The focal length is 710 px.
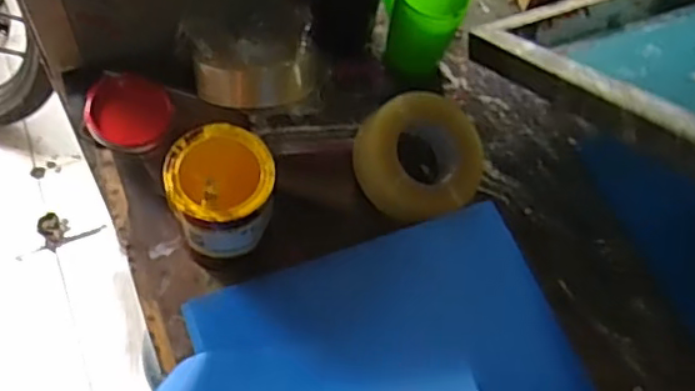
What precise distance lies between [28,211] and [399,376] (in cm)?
111.5

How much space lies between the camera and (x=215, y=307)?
2.442 feet

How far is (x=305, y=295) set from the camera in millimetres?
755

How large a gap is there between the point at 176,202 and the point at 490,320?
342 millimetres

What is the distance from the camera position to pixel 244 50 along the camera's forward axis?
2.713 ft

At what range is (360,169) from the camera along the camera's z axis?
0.83m

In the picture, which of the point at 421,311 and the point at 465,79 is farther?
the point at 465,79

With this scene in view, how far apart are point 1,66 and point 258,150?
3.849ft

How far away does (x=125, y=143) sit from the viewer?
841 mm

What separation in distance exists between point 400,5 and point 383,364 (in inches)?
17.25

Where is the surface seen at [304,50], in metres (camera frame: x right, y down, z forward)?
(-0.053, -0.168, 0.850)

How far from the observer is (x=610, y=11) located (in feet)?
3.12

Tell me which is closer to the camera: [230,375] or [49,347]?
[230,375]

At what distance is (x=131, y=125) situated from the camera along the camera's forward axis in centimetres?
84.2

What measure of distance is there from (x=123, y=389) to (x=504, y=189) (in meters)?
0.85

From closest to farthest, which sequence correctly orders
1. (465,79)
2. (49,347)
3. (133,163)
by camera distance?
(133,163) < (465,79) < (49,347)

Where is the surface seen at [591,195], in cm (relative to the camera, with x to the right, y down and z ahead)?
(29.5, 0.2, 89.9)

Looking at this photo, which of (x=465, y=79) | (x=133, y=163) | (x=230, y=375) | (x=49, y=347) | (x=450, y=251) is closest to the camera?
(x=230, y=375)

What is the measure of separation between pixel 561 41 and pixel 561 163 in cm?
15.1

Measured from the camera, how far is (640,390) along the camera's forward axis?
2.632 ft

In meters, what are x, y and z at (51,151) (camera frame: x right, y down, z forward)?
(-0.682, -0.100, 1.606)

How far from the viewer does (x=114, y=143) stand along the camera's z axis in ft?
2.74

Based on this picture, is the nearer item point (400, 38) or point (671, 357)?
point (671, 357)
